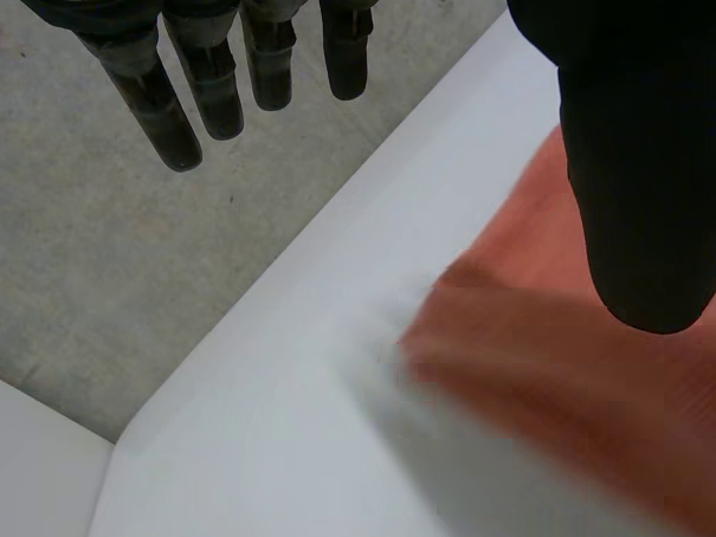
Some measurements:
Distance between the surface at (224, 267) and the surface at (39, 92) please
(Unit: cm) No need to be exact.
29 centimetres
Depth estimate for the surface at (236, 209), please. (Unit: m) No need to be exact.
0.63 metres
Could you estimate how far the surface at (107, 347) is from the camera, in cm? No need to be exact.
61 centimetres
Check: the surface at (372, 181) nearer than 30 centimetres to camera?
Nope
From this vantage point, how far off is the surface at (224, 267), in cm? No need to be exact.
64 centimetres
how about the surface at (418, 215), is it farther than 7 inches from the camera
Yep
